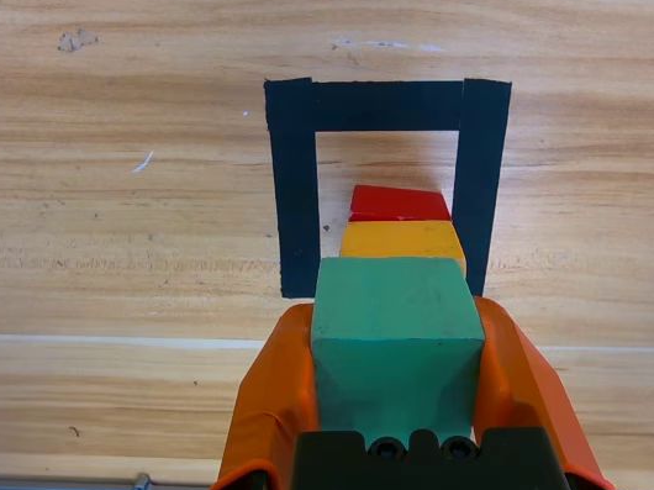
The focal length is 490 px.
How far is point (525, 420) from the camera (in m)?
0.098
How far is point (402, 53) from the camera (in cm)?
19.5
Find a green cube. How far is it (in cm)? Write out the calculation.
Position in the image: (399, 336)
Edges: (312, 350), (479, 352)
Span in the image = sqrt((479 - 312)**2 + (352 - 350)**2) = 167 px
Physical span ~ 4.0 cm
Distance from the camera = focal length * physical span / span in the image = 490 * 4.0 / 167 = 11.7 cm
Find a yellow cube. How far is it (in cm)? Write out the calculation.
Position in the image: (368, 238)
Edges: (345, 231), (460, 248)
Span in the image = sqrt((460 - 345)**2 + (248 - 231)**2) = 116 px
Physical span ~ 4.0 cm
Distance from the camera = focal length * physical span / span in the image = 490 * 4.0 / 116 = 16.9 cm
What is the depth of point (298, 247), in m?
0.237
